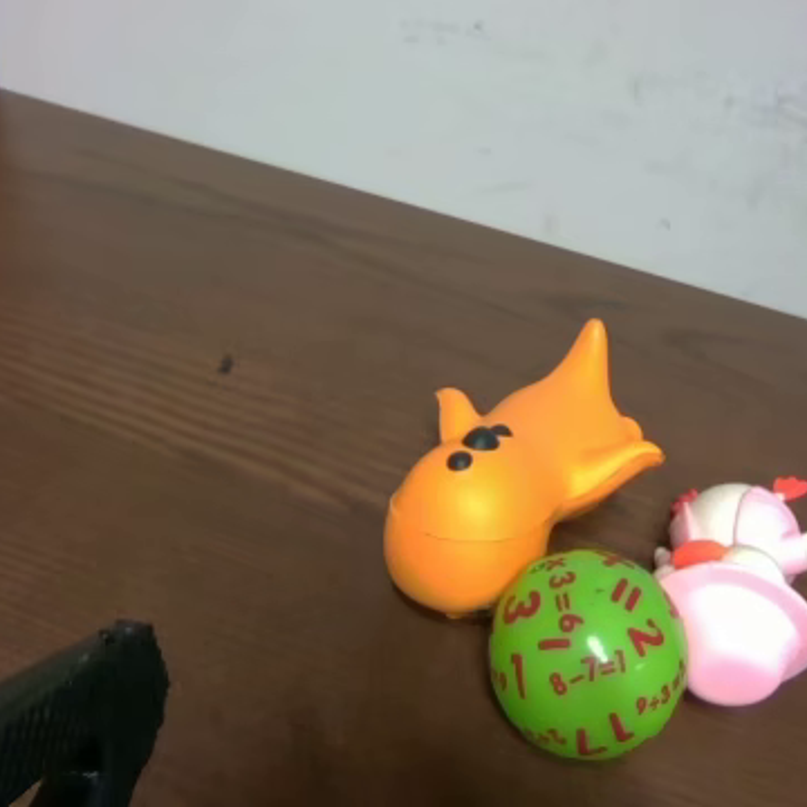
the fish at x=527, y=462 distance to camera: 26.5 cm
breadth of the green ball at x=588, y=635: 6.1 cm
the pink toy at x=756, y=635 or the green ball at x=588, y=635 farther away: the pink toy
